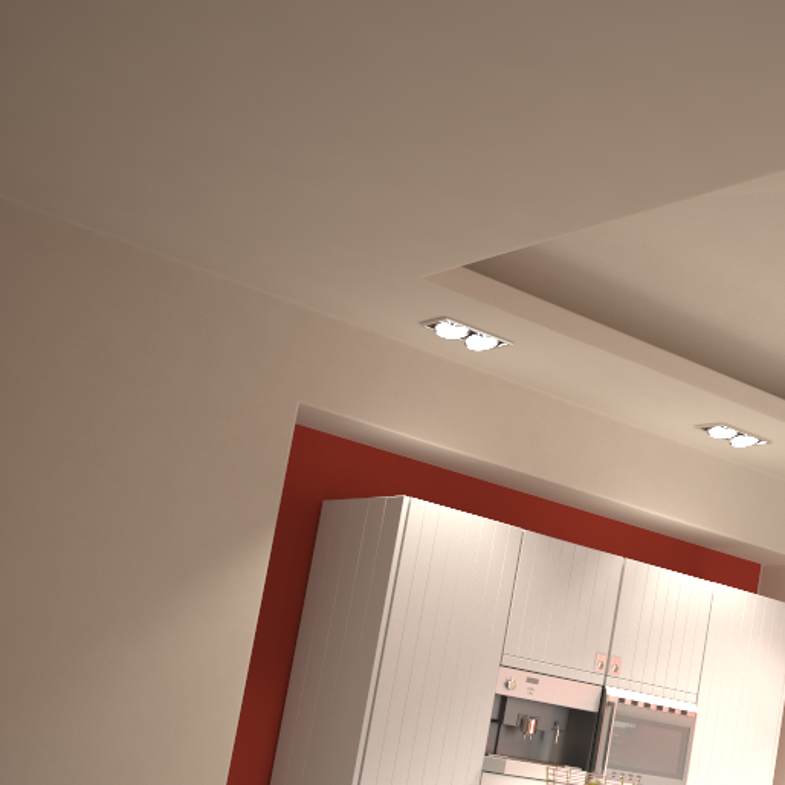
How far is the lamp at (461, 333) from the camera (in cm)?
580.2
